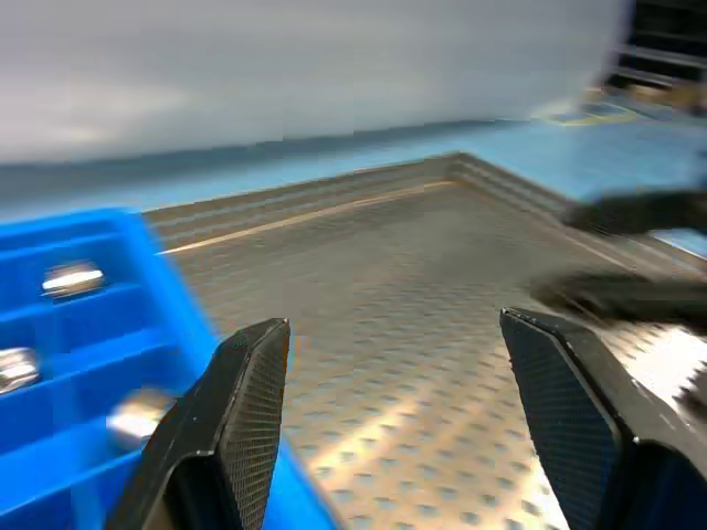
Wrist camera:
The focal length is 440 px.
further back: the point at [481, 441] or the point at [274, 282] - the point at [274, 282]
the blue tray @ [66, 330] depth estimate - 240 millimeters
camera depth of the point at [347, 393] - 287 millimeters
